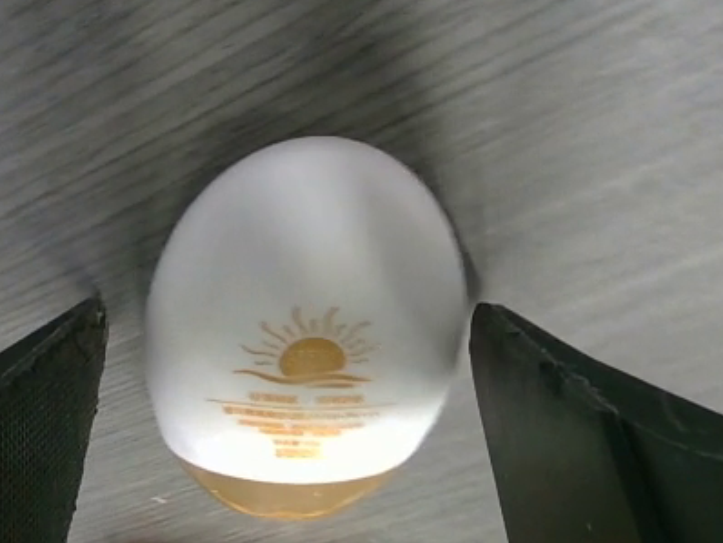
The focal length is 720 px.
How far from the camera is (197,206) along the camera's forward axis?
0.420ft

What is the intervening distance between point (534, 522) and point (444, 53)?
3.01 inches

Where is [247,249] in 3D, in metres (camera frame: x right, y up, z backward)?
(-0.020, 0.004, -0.125)

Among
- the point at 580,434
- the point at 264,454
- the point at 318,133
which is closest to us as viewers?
the point at 580,434

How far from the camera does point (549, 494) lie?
0.365ft

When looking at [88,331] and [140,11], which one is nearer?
[140,11]

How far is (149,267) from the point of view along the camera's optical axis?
141mm

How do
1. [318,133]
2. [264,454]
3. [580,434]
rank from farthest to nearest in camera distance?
[264,454] → [318,133] → [580,434]

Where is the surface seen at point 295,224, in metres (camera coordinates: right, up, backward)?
(-0.012, 0.008, -0.123)

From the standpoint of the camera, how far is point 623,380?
0.345 ft

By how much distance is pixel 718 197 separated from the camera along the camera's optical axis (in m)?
0.142

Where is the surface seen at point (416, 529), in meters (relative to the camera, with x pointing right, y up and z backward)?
(0.017, -0.080, -0.229)

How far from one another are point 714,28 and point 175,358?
0.111 m

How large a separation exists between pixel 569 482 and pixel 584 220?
5.8 centimetres

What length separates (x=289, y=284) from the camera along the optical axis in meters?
0.126

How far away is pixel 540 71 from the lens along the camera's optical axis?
0.119 metres

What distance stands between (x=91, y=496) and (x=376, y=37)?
0.155 m

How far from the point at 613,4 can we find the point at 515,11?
1.5 cm

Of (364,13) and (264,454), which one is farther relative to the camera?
(264,454)

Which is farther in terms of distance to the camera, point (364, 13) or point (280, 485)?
point (280, 485)

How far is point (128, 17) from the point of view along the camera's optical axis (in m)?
0.105

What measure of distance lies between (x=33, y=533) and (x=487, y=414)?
8.4 centimetres

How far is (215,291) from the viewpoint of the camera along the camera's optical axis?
129 millimetres
